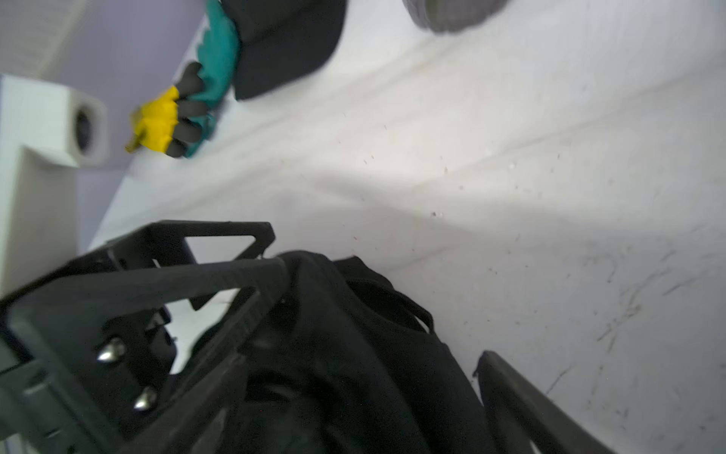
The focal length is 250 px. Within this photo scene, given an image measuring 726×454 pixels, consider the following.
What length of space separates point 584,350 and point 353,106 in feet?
0.789

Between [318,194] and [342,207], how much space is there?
3.1 cm

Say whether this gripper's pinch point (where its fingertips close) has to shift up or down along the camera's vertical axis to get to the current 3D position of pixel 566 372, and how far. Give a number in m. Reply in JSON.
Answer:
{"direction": "down", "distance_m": 0.021}

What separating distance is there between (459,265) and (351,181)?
0.111 meters

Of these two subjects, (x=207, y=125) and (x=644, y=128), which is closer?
(x=644, y=128)

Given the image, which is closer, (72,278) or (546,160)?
(72,278)

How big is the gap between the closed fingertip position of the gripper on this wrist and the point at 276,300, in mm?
52

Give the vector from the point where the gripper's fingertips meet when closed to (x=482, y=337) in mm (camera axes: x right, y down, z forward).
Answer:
(73, 13, 56)

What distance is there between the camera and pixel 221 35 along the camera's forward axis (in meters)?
0.364

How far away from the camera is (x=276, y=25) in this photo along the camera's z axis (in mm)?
317

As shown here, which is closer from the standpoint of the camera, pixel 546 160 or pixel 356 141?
pixel 546 160

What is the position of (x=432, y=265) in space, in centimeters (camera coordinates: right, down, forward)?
(5.1, 2.8, 17.5)

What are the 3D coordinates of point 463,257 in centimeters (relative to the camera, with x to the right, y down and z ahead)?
(6.9, 2.1, 16.8)

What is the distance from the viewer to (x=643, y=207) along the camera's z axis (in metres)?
0.136

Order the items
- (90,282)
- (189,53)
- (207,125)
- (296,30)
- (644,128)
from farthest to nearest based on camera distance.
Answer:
(189,53) → (207,125) → (296,30) → (644,128) → (90,282)

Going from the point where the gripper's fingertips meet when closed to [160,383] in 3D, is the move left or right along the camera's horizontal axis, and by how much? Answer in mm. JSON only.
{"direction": "left", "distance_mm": 83}

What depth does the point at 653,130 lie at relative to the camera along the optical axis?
5.64 inches

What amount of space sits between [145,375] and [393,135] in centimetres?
21.0

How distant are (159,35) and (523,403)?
0.683 meters

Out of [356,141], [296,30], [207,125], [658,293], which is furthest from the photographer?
[207,125]

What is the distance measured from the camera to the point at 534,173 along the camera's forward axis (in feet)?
0.536

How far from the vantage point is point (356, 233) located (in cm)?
20.8

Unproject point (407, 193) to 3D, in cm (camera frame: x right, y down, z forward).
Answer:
(3.8, -2.1, 19.8)

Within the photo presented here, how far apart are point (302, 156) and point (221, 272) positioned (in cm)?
17.4

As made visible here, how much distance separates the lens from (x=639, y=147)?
5.67 inches

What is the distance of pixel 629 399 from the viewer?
0.119 metres

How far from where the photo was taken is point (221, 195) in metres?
0.304
